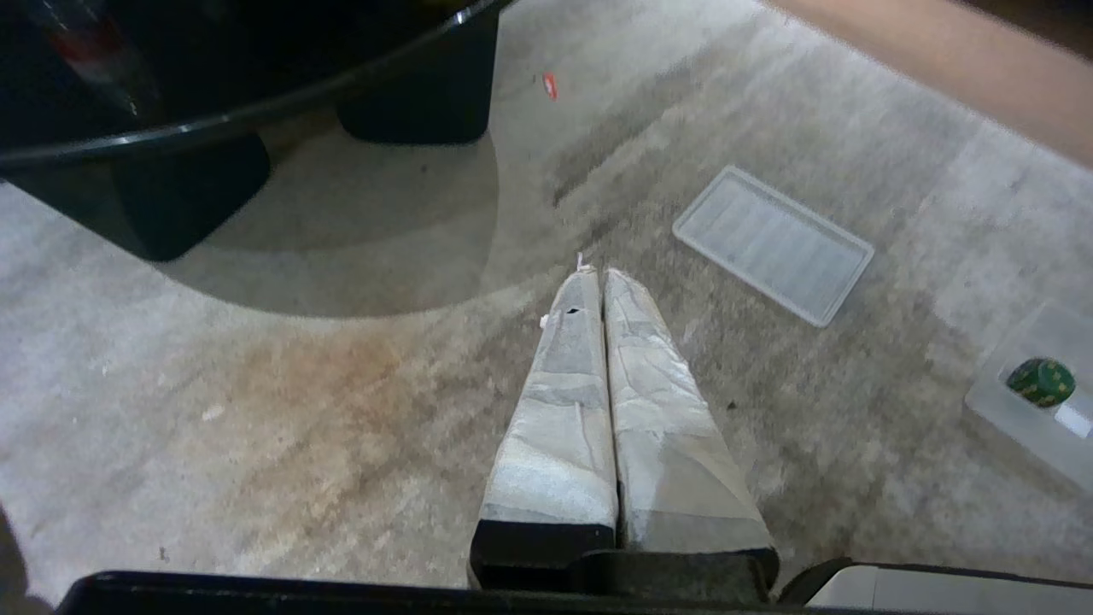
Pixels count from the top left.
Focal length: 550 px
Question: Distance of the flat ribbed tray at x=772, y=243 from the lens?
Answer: approximately 86.5 cm

